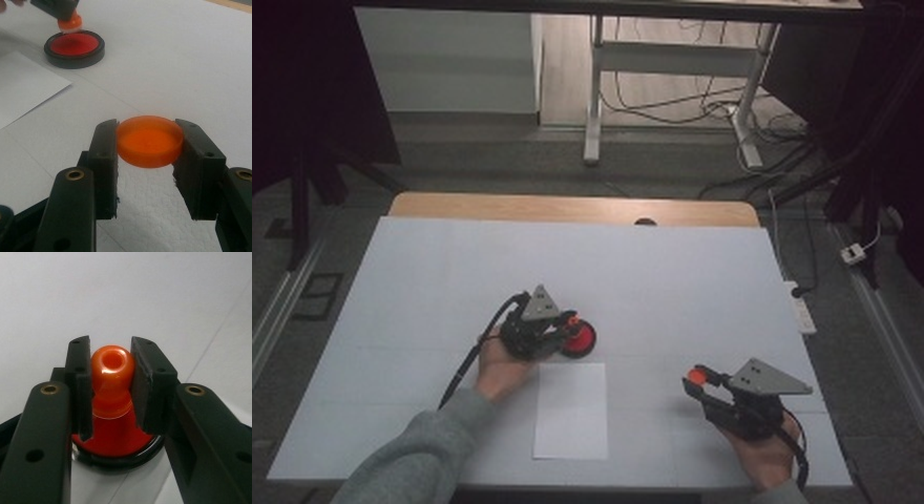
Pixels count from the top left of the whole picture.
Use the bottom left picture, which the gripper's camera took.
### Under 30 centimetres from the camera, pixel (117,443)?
Yep.

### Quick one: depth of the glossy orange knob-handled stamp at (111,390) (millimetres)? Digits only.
101

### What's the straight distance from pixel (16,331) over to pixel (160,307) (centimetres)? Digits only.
12.3

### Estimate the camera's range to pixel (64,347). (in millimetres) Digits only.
166

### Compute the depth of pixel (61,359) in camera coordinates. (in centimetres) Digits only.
15.9

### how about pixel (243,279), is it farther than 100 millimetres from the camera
Yep.

